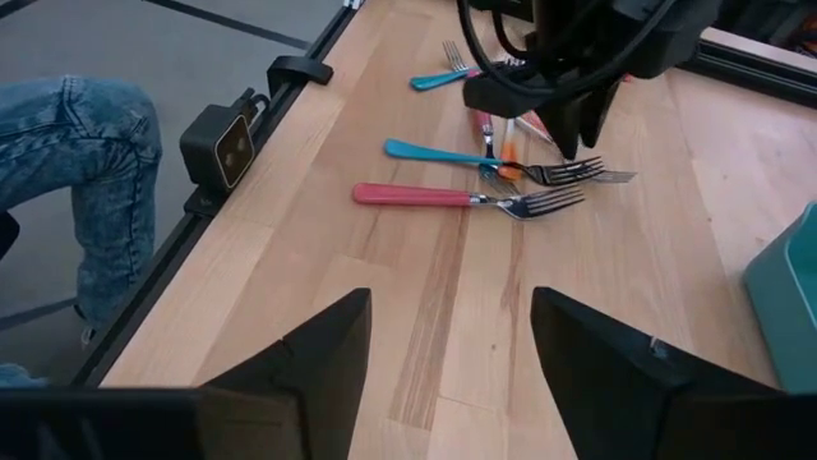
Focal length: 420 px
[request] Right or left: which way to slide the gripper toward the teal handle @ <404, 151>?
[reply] For the teal handle @ <404, 151>, it's left.
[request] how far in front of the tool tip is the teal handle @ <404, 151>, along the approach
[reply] Roughly 28.0 centimeters.
